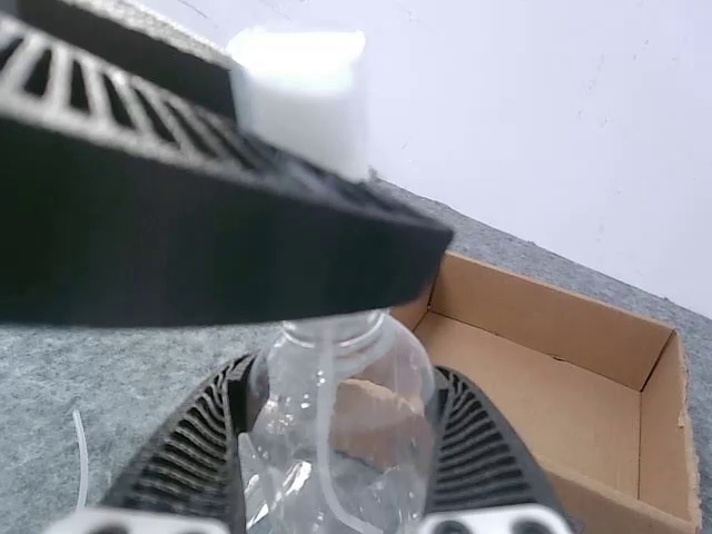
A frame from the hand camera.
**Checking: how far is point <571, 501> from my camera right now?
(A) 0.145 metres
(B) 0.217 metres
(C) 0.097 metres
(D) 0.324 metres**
B

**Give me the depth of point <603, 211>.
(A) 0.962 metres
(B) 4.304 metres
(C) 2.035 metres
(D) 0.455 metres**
D

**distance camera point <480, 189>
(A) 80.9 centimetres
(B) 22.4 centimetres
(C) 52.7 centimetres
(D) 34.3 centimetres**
C

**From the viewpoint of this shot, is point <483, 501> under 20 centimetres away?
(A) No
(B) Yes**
B

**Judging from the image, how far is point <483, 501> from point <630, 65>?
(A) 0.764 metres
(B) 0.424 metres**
B

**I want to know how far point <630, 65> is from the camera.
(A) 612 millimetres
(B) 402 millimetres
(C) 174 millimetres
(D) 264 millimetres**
B

